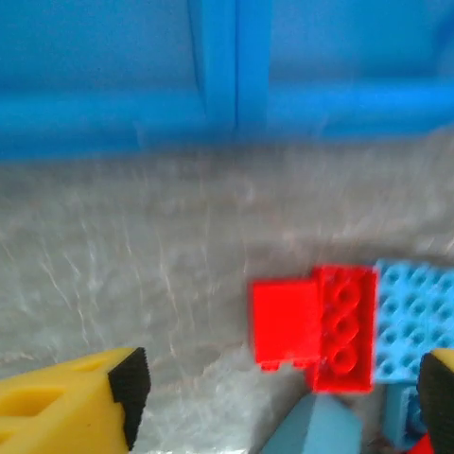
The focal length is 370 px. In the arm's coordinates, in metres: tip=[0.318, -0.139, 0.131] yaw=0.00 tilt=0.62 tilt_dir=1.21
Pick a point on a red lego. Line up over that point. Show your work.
Red lego: at (285, 307)
Going straight down, the gripper lands at: (235, 317)
Error right in the picture ≈ 0.021 m
Error up in the picture ≈ 0.007 m
Picture right, in the arm's axes = (cos(yaw), sin(yaw)) = (cos(0.00), sin(0.00)) = (1.000, 0.000)
Picture up, in the arm's axes = (-sin(yaw), cos(yaw)) = (0.000, 1.000)
Move = error right * picture right + error up * picture up = 0.021 * (1.000, 0.000) + 0.007 * (0.000, 1.000) = (0.021, 0.007) m
Target = tip + move = (0.318, -0.139) + (0.021, 0.007) = (0.339, -0.132) m
Length of the move = sqrt(0.021^2 + 0.007^2) = 0.022 m
Lined up before moving (within 0.02 m)? 0.022 >= 0.02, so no
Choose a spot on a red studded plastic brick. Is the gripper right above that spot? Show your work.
Red studded plastic brick: at (347, 288)
Going straight down, the gripper lands at: (235, 317)
Error right in the picture ≈ 0.057 m
Error up in the picture ≈ 0.015 m
Picture right, in the arm's axes = (cos(yaw), sin(yaw)) = (cos(0.00), sin(0.00)) = (1.000, 0.000)
Picture up, in the arm's axes = (-sin(yaw), cos(yaw)) = (0.000, 1.000)
Move = error right * picture right + error up * picture up = 0.057 * (1.000, 0.000) + 0.015 * (0.000, 1.000) = (0.057, 0.015) m
Target = tip + move = (0.318, -0.139) + (0.057, 0.015) = (0.375, -0.124) m
Length of the move = sqrt(0.057^2 + 0.015^2) = 0.059 m
Lined up (within 0.02 m)? 0.059 >= 0.02, so no
